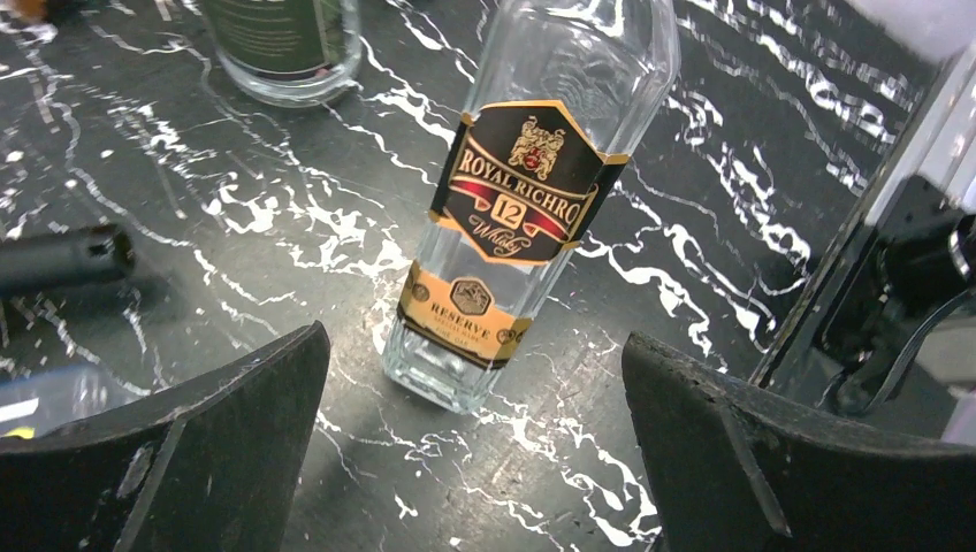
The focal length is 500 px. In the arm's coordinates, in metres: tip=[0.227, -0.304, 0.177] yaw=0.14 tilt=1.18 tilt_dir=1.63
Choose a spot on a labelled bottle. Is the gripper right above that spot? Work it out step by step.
Labelled bottle: pixel (578, 68)
Spot straight below the gripper: (430, 380)
Offset right in the image ≈ 0.032 m
Offset up in the image ≈ 0.088 m
Image right, in the arm's axes = (cos(yaw), sin(yaw)) = (cos(0.14), sin(0.14)) = (0.990, 0.140)
Image up, in the arm's axes = (-sin(yaw), cos(yaw)) = (-0.140, 0.990)
Move = offset right * image right + offset up * image up = 0.032 * (0.990, 0.140) + 0.088 * (-0.140, 0.990) = (0.019, 0.092) m
Target = tip + move = (0.227, -0.304) + (0.019, 0.092) = (0.246, -0.212) m
Length of the move = sqrt(0.019^2 + 0.092^2) = 0.094 m
Lined up (within 0.02 m)? 0.094 >= 0.02, so no
